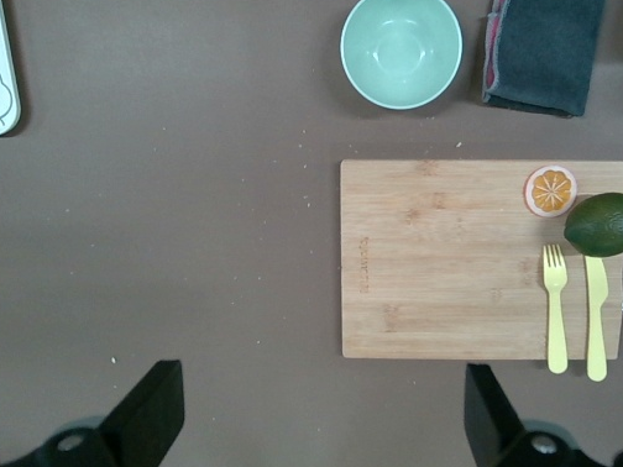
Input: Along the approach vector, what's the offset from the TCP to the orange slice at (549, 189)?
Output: 366 millimeters
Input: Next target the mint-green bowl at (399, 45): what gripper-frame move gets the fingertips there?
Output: Right 56 millimeters; up 184 millimeters; forward 368 millimeters
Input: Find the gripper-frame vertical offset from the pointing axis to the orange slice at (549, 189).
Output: Up 30 millimeters
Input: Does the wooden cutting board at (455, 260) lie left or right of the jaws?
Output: Right
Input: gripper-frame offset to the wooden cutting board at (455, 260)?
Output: Right 123 millimeters; down 52 millimeters; forward 379 millimeters
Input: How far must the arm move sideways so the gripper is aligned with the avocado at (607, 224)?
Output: Right 262 millimeters
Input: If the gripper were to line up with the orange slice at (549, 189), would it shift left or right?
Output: Right
